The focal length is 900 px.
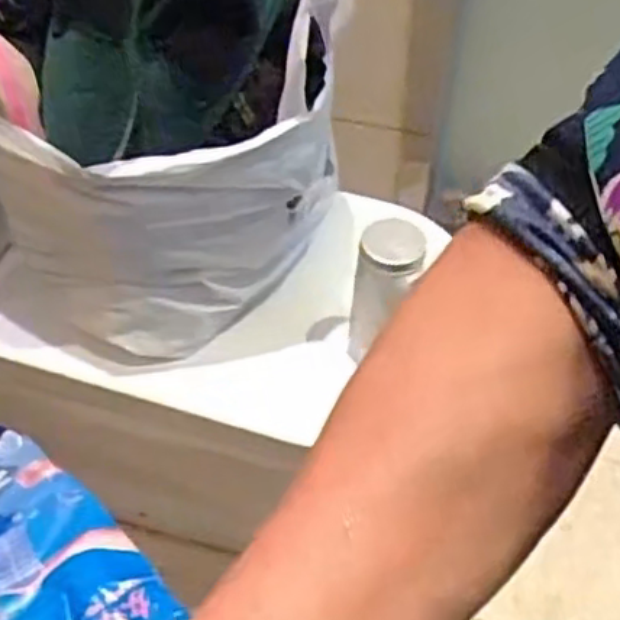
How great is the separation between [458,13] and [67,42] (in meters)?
0.936

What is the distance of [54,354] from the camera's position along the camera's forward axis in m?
0.894

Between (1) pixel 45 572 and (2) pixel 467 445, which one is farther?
(1) pixel 45 572

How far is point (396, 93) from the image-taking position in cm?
154.6

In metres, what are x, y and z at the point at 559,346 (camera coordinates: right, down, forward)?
(0.069, 0.010, 0.253)

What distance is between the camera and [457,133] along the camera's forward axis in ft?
5.715

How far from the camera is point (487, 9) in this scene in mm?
1544

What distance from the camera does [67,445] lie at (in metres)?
1.160

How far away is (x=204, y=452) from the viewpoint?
100.4 centimetres

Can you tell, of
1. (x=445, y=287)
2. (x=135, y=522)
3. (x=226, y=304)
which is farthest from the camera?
(x=135, y=522)

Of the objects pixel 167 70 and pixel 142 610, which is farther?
pixel 167 70

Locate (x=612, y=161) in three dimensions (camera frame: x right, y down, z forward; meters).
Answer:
(0.081, -0.040, 0.248)

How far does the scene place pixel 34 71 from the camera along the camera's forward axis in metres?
0.736

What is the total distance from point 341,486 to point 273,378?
648mm

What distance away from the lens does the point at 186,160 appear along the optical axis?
2.400 ft

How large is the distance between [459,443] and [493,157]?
5.398 feet

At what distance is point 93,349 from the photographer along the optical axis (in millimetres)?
904

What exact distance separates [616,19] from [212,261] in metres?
1.221

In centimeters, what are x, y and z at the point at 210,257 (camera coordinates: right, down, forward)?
(-9.2, -4.9, 83.5)

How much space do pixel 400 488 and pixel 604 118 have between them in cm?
12.0

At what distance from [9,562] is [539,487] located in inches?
12.36

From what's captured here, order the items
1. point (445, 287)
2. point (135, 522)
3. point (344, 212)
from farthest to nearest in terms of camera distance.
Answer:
point (135, 522) > point (344, 212) > point (445, 287)

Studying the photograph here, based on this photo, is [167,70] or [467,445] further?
[167,70]
